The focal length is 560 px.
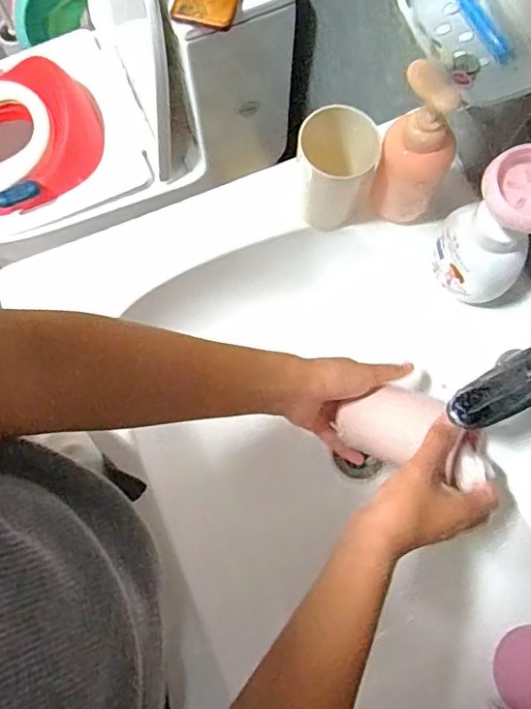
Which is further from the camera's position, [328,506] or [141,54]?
[141,54]

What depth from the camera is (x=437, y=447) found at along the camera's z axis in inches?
17.07

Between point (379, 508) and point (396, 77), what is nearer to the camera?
point (379, 508)

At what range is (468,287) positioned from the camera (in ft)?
1.650

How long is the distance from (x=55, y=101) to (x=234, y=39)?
0.395m

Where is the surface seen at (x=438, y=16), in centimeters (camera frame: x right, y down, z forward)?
(13.8, -26.9, 42.6)

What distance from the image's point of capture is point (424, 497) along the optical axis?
0.418 m

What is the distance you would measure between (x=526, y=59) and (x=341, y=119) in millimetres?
149

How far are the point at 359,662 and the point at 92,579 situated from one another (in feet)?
0.567

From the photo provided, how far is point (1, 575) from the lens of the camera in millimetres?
268

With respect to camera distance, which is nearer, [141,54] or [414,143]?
[414,143]

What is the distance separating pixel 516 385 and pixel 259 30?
0.560 meters

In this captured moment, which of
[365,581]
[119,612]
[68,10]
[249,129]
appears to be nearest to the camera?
[119,612]

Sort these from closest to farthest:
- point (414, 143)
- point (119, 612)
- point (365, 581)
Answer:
point (119, 612)
point (365, 581)
point (414, 143)

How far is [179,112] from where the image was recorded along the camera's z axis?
2.717ft

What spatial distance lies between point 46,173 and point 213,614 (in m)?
0.746

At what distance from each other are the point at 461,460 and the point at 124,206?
73.0cm

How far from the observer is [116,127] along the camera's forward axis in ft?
3.256

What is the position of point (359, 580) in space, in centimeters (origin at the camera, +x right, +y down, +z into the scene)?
(6.4, 15.2, 38.9)

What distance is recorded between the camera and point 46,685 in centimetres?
27.6

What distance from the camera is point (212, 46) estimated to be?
71.3cm

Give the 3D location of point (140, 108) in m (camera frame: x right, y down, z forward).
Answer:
(-0.226, -0.444, 0.975)

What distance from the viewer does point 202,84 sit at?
781mm
